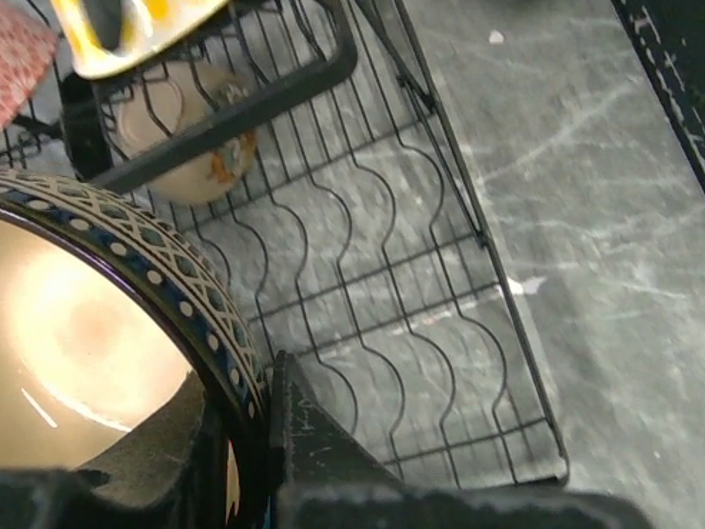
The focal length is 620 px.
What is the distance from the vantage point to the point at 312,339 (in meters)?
0.472

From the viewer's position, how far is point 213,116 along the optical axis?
236 mm

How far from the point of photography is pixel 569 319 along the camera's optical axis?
0.420 meters

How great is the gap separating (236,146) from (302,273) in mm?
110

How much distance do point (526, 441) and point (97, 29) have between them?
0.351 m

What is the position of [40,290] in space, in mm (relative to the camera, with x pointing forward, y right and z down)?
(147, -78, 7)

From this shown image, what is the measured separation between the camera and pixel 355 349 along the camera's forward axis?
463 millimetres

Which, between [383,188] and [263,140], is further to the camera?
[263,140]

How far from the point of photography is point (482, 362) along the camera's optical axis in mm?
431

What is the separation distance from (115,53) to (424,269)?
27.4cm

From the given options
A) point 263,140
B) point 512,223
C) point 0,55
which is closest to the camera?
point 0,55

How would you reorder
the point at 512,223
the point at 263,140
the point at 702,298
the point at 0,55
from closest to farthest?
1. the point at 0,55
2. the point at 702,298
3. the point at 512,223
4. the point at 263,140

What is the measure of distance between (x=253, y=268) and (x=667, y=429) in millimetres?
307

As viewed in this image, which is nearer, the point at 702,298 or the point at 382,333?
the point at 702,298

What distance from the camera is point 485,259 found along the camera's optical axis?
44.1cm

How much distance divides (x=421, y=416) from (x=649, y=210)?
200mm

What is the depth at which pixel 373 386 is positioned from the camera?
0.455 metres

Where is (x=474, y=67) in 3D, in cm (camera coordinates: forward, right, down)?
(46.0, 8.6, -14.1)

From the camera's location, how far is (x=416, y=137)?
0.463m

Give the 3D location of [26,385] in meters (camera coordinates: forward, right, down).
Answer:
(0.154, -0.086, 0.032)

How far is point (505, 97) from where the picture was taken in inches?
17.73

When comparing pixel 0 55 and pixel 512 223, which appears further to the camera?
pixel 512 223

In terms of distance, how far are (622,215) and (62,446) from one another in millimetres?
370
